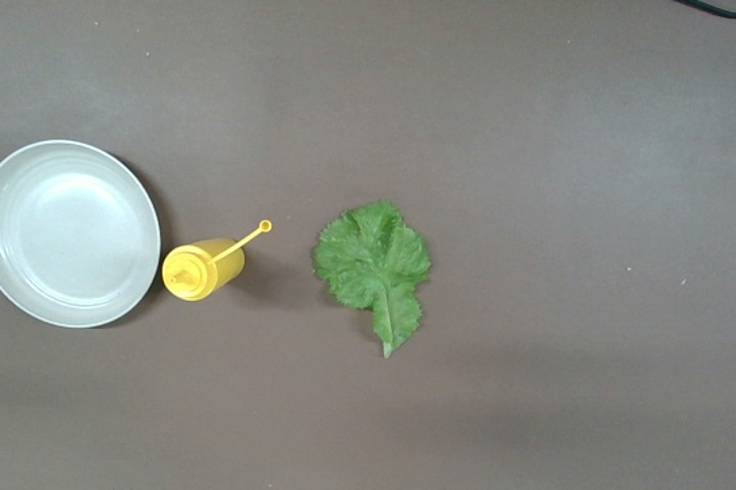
(1) Quick one: depth of the yellow squeeze bottle, in cm?
Solution: Approximately 43.2 cm
(2) Edge to edge, how wide is the lettuce leaf, in cm?
Solution: Approximately 14.4 cm
(3) Depth reading at the lettuce leaf, in cm?
Solution: Approximately 56.6 cm
